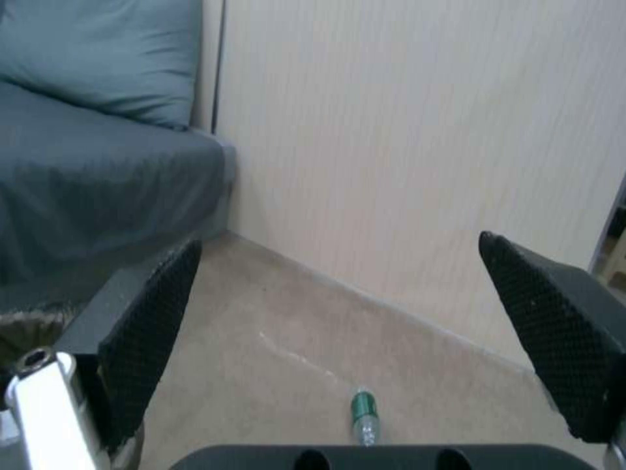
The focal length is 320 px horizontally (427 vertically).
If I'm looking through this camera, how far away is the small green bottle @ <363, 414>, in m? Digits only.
0.636

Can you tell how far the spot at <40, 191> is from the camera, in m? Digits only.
0.589

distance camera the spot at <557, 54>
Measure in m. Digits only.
0.826

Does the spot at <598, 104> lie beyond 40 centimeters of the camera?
yes

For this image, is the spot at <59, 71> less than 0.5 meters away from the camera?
no

